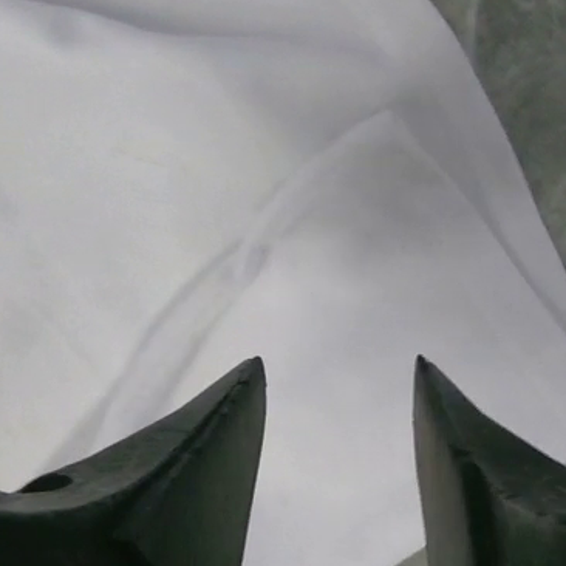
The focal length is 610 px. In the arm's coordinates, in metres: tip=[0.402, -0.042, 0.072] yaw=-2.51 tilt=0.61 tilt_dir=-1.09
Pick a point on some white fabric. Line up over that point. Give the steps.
White fabric: at (155, 160)
Going straight down, the gripper lands at: (327, 307)
Error right in the image: about -0.052 m
Error up in the image: about 0.049 m
Image right, in the arm's axes = (cos(yaw), sin(yaw)) = (cos(-2.51), sin(-2.51)) = (-0.807, -0.590)
Image up, in the arm's axes = (-sin(yaw), cos(yaw)) = (0.590, -0.807)
Move = error right * image right + error up * image up = -0.052 * (-0.807, -0.590) + 0.049 * (0.590, -0.807) = (0.071, -0.009) m
Target = tip + move = (0.402, -0.042) + (0.071, -0.009) = (0.473, -0.051) m
Length of the move = sqrt(0.071^2 + (-0.009)^2) = 0.072 m
Already lined up (within 0.02 m)? 0.072 >= 0.02, so no
